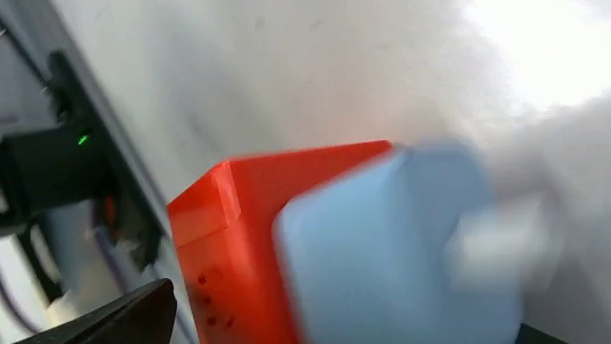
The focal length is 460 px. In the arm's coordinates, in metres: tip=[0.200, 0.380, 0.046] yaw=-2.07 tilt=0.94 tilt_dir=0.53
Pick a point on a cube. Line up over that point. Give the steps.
Cube: pixel (228, 270)
Where the gripper would land: (302, 289)
Error right in the picture ≈ 0.009 m (measured parallel to the ground, though from here the point appears left of the landing spot)
Error up in the picture ≈ 0.022 m
Picture right, in the arm's axes = (cos(yaw), sin(yaw)) = (cos(-2.07), sin(-2.07)) = (-0.479, -0.878)
Picture up, in the arm's axes = (-sin(yaw), cos(yaw)) = (0.878, -0.479)
Move = error right × picture right + error up × picture up = 0.009 × (-0.479, -0.878) + 0.022 × (0.878, -0.479) = (0.015, -0.018) m
Target = tip + move = (0.200, 0.380) + (0.015, -0.018) = (0.215, 0.362) m
Length of the move = √(0.015² + (-0.018)²) = 0.023 m
Lined up before the move (within 0.02 m)? 0.023 ≥ 0.02, so no
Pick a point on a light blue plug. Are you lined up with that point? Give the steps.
Light blue plug: pixel (402, 258)
Where the gripper would land: (302, 289)
Error right in the picture ≈ 0.055 m
Error up in the picture ≈ 0.041 m
Picture right, in the arm's axes = (cos(yaw), sin(yaw)) = (cos(-2.07), sin(-2.07)) = (-0.479, -0.878)
Picture up, in the arm's axes = (-sin(yaw), cos(yaw)) = (0.878, -0.479)
Move = error right × picture right + error up × picture up = 0.055 × (-0.479, -0.878) + 0.041 × (0.878, -0.479) = (0.010, -0.068) m
Target = tip + move = (0.200, 0.380) + (0.010, -0.068) = (0.210, 0.312) m
Length of the move = √(0.010² + (-0.068)²) = 0.069 m
Lined up (within 0.02 m)? 0.069 ≥ 0.02, so no
